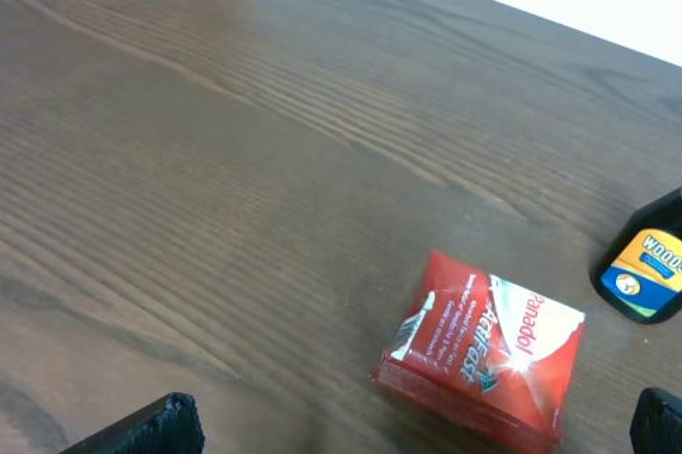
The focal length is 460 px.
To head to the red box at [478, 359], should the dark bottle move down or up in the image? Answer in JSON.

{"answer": "down"}

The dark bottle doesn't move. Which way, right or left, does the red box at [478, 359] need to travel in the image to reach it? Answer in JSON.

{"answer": "right"}

